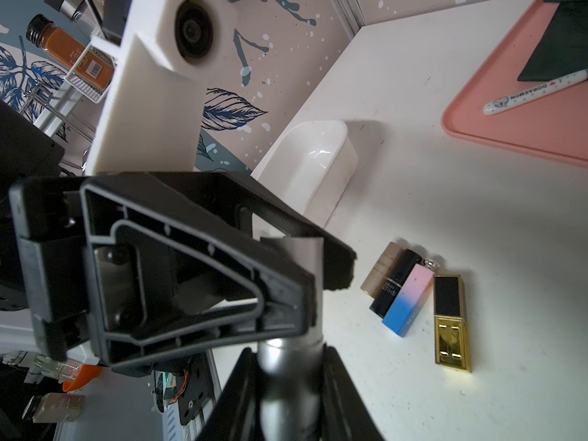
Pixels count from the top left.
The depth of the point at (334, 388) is 7.2 cm.
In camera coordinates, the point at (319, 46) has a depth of 65.9 cm.
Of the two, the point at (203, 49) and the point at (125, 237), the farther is the point at (203, 49).
